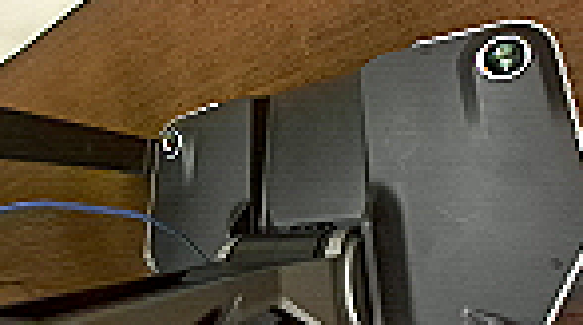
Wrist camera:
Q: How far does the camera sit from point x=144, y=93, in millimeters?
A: About 996 mm.
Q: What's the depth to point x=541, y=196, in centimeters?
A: Its depth is about 37.0 cm.
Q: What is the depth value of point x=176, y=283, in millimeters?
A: It's 280 mm away.
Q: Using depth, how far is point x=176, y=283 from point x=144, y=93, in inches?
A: It's about 32.7 in.
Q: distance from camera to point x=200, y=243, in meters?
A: I'd say 0.587 m.
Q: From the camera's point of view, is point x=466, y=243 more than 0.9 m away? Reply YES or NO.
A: NO
